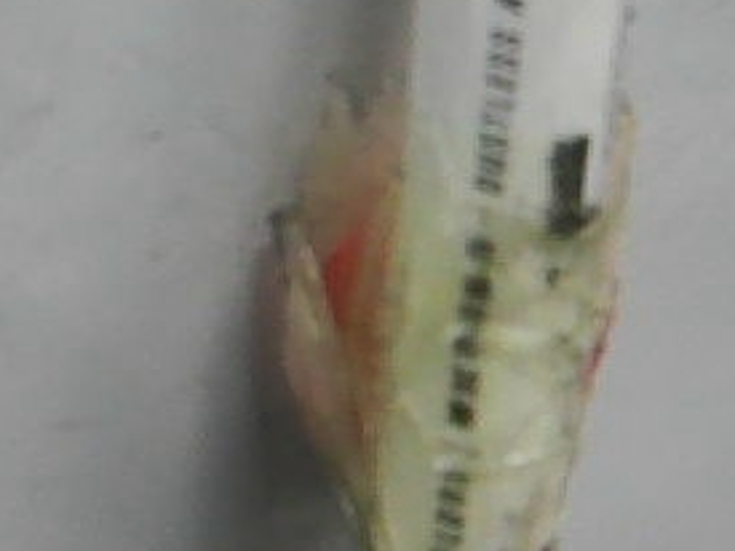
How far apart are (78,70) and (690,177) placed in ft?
0.192

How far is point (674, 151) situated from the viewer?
122mm

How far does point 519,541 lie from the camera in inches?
3.90

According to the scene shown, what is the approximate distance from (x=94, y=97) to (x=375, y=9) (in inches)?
0.91

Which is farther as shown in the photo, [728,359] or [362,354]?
[728,359]

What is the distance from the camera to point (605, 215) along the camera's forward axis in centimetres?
9.4

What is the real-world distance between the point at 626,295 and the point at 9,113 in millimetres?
62

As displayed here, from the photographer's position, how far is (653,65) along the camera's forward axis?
116mm

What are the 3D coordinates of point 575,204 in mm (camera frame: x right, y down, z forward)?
(15, -5, 92)

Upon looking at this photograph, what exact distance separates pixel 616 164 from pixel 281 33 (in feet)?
0.091

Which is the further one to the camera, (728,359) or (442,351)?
(728,359)

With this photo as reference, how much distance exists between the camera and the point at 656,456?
0.466 ft

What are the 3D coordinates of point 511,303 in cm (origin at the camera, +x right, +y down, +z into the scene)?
(1.0, 0.2, 9.3)

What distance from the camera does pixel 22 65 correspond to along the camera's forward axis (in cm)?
9.6

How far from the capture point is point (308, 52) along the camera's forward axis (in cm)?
10.4

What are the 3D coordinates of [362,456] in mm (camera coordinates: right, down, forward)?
(0, 14, 102)

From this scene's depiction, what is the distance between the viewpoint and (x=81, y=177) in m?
0.102

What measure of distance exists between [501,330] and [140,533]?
0.044m

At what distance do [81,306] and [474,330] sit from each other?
1.30 inches

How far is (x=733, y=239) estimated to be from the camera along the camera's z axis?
13.0cm
